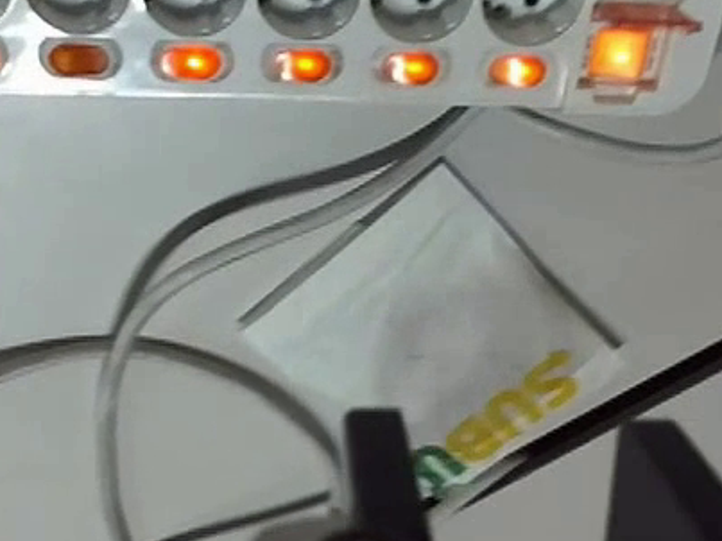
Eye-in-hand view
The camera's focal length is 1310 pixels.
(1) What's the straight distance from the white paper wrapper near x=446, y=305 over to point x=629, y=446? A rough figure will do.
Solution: Point x=629, y=446 lies at a distance from the white paper wrapper near x=446, y=305 of about 18 inches.
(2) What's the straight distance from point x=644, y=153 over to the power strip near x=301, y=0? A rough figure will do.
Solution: The power strip near x=301, y=0 lies at a distance from point x=644, y=153 of about 6 inches.
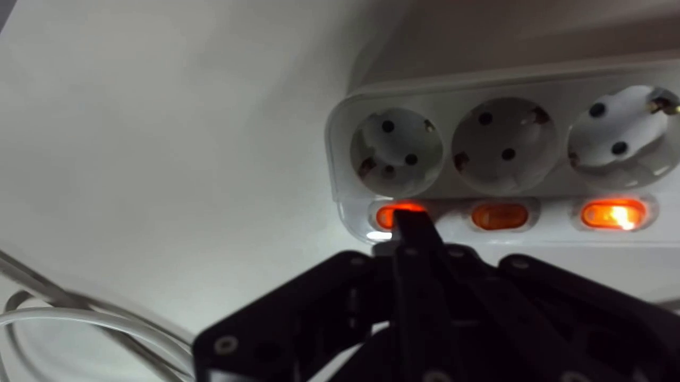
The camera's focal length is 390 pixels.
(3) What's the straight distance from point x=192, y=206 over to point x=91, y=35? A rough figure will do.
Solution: Point x=91, y=35 lies at a distance from point x=192, y=206 of about 4 inches.
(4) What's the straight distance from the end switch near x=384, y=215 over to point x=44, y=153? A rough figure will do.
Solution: Point x=44, y=153 lies at a distance from the end switch near x=384, y=215 of about 9 inches.
